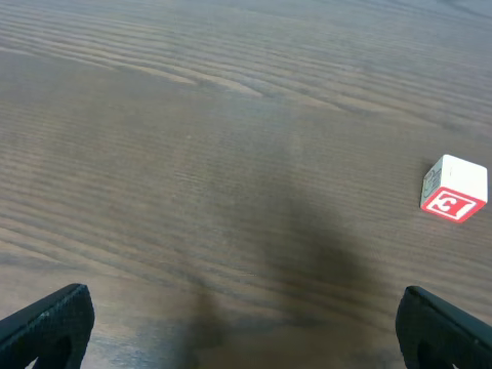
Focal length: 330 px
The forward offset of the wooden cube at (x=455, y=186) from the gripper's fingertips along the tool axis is 12.3 cm.
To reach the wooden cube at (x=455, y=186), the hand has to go right.
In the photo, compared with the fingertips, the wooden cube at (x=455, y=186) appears higher.
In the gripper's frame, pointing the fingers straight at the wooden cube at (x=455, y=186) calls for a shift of 14.0 cm right and 2.4 cm down.
